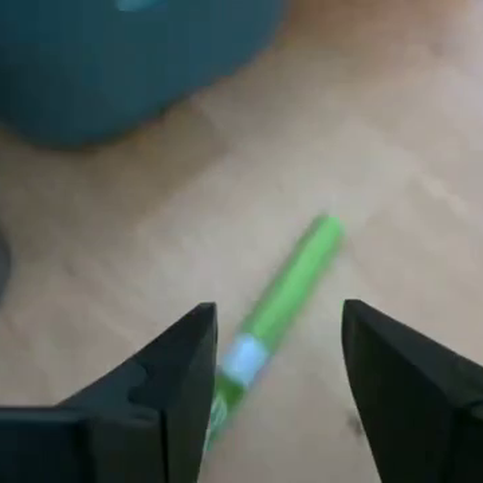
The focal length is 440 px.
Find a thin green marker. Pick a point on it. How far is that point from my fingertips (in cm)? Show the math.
Where the fingertips would meet: pixel (276, 319), depth ≈ 10.9 cm
Thin green marker: pixel (273, 319), depth ≈ 13.5 cm
Forward = object depth − fingertip depth = 13.5 − 10.9 = 2.6 cm
Right of the fingertips ≈ 0.2 cm
Down from the fingertips ≈ 0.5 cm
Distance = √(forward² + right² + down²) = √(2.6² + 0.2² + 0.5²) = 2.7 cm
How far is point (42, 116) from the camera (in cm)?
13.1
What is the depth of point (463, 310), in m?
0.14
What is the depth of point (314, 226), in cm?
15.1
